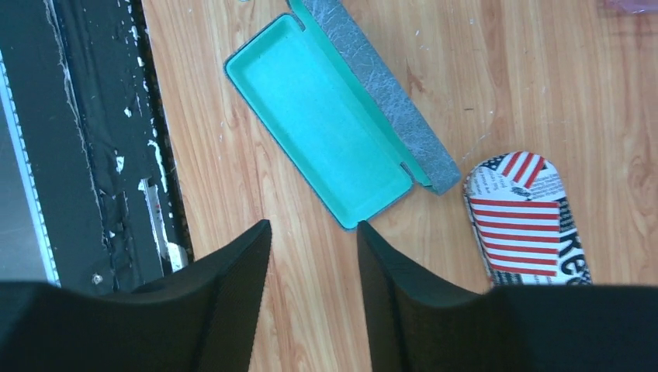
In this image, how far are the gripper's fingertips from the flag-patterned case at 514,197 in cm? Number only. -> 16
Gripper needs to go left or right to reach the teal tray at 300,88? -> left
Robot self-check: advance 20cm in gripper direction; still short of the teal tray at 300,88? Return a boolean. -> False
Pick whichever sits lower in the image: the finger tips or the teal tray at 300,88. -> The finger tips
